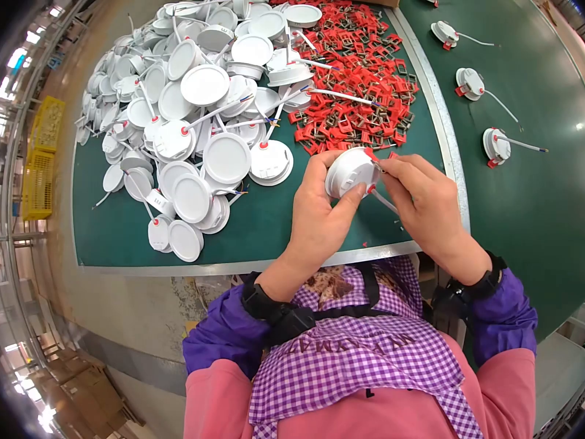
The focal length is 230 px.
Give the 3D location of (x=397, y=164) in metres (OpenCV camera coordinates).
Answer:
(0.103, -0.054, 0.200)

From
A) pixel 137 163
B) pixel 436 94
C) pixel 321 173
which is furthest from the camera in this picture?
pixel 137 163

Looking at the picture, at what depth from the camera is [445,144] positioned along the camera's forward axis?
0.299 m

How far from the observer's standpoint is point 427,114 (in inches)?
11.90

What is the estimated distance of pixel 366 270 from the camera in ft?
1.142

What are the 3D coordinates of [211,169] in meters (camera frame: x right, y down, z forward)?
(-0.116, -0.070, 0.301)

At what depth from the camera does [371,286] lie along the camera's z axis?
32.1 centimetres

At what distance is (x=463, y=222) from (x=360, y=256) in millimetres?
196

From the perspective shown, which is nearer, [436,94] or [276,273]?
[276,273]

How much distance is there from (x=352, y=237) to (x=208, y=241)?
0.230 m

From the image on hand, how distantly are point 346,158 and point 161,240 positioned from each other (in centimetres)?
33.2

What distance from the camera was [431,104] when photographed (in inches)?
11.79

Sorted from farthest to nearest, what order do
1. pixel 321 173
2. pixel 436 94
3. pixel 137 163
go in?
pixel 137 163 → pixel 436 94 → pixel 321 173

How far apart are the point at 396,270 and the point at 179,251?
403 millimetres

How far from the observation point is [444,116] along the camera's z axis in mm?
298

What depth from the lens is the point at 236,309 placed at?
9.89 inches

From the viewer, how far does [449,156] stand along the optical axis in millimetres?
299

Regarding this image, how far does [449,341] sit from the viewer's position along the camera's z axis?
187mm

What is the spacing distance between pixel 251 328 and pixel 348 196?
191mm

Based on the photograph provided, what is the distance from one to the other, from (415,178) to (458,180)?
0.688 feet

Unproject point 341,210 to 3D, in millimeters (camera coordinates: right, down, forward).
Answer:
(50, -10, 227)
